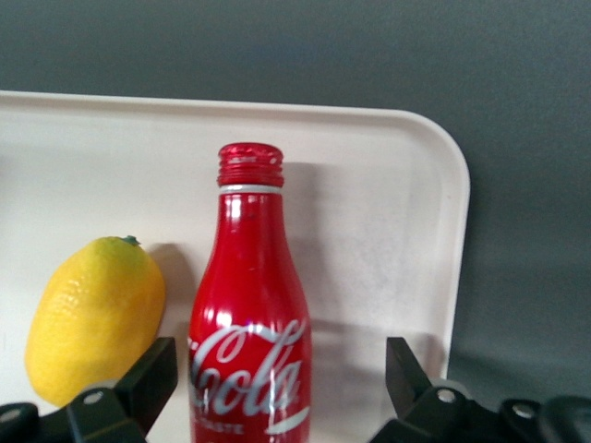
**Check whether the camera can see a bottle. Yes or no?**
yes

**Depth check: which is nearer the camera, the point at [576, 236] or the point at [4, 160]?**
the point at [576, 236]

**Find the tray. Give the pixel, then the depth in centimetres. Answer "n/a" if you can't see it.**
[379, 211], 17.7 centimeters

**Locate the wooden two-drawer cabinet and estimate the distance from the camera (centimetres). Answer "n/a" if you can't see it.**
n/a

